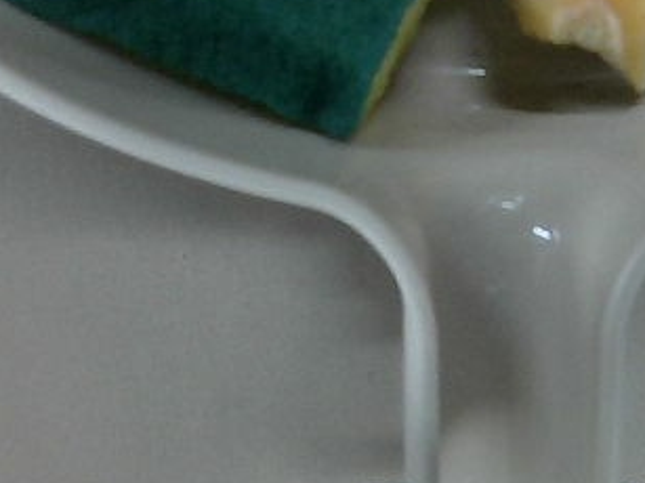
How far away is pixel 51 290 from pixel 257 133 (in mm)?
91

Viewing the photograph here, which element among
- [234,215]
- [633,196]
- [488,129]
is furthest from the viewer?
[234,215]

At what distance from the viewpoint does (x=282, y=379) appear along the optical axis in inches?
8.74

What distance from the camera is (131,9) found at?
5.65 inches

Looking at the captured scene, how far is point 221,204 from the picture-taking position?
0.699 feet

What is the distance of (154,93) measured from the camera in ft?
0.490

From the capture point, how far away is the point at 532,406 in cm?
14.8

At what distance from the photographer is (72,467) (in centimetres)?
23.2

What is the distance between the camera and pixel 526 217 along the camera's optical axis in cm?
14.8

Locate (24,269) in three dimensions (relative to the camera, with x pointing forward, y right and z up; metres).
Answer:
(0.220, -0.064, -0.007)

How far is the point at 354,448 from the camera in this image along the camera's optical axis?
225mm

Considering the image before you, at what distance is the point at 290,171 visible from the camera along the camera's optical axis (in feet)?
0.458

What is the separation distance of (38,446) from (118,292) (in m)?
0.043

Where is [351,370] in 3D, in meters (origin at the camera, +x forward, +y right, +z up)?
(0.220, 0.007, -0.029)

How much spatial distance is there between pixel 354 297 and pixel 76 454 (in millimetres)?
76

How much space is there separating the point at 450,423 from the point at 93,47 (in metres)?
0.077

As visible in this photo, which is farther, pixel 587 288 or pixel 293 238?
pixel 293 238

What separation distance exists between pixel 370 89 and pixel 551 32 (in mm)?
28

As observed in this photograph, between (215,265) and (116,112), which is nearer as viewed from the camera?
(116,112)

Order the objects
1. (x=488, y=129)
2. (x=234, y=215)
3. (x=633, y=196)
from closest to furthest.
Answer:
(x=633, y=196)
(x=488, y=129)
(x=234, y=215)

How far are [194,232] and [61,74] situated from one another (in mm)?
77

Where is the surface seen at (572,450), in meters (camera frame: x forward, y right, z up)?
(0.144, 0.038, -0.032)

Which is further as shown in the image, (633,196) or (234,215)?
(234,215)
